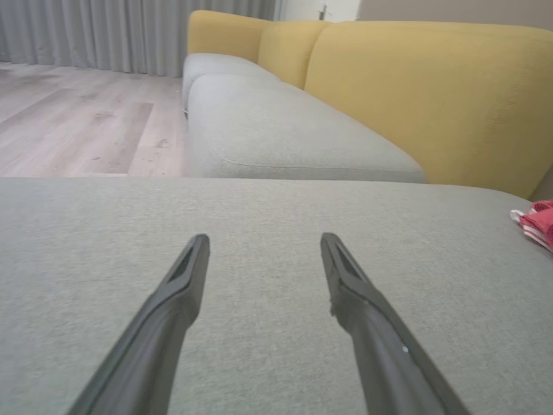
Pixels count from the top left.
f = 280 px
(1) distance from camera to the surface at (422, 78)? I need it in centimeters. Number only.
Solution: 81.2
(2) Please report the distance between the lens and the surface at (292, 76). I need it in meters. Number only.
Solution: 1.725
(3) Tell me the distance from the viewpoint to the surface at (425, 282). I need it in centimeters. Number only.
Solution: 25.9
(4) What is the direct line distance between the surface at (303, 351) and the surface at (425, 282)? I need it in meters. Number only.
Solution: 0.143
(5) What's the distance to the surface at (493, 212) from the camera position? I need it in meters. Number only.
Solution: 0.441
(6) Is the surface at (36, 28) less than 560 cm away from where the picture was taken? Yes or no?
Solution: Yes.
